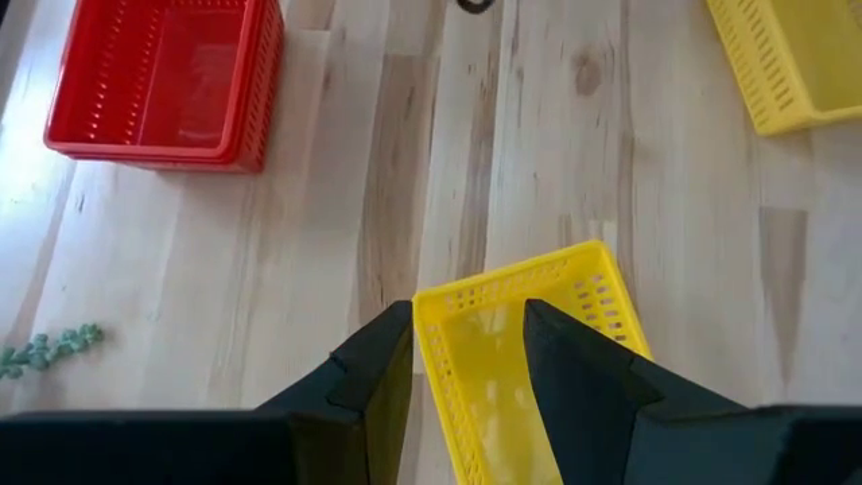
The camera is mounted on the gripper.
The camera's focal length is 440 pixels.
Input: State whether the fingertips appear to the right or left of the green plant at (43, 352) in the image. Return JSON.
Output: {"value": "right"}
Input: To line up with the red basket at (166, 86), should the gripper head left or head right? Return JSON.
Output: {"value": "left"}
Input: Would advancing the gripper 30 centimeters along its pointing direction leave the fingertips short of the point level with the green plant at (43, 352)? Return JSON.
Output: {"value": false}
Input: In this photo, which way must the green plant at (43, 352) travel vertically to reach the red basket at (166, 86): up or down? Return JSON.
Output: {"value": "up"}
